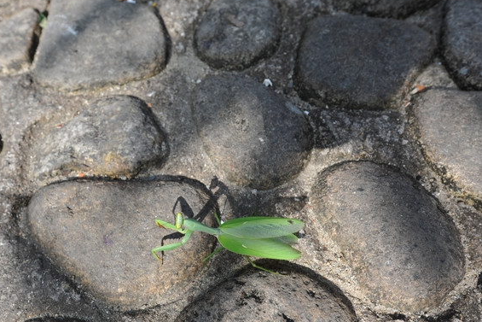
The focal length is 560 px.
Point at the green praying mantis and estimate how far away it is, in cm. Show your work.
Pixel: (241, 237)
Edges: (157, 225), (297, 240)
Apparent size = √((297 - 157)² + (240 - 225)²) = 141 px
Actual size ≈ 7.5 cm
Depth = focal length · actual size / apparent size = 560 · 7.5 / 141 = 29.8 cm
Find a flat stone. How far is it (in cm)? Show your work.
Pixel: (119, 237)
Edges: (27, 214), (208, 254)
Apparent size = √((208 - 27)² + (254 - 214)²) = 185 px
Actual size ≈ 10.3 cm
Depth = focal length · actual size / apparent size = 560 · 10.3 / 185 = 31.2 cm
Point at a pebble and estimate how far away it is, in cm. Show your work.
Pixel: (389, 235)
Edges: (329, 168), (445, 295)
Apparent size = √((445 - 329)² + (295 - 168)²) = 172 px
Actual size ≈ 9.2 cm
Depth = focal length · actual size / apparent size = 560 · 9.2 / 172 = 30.0 cm
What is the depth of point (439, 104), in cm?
33.5
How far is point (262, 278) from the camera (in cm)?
29.6
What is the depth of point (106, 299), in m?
0.302
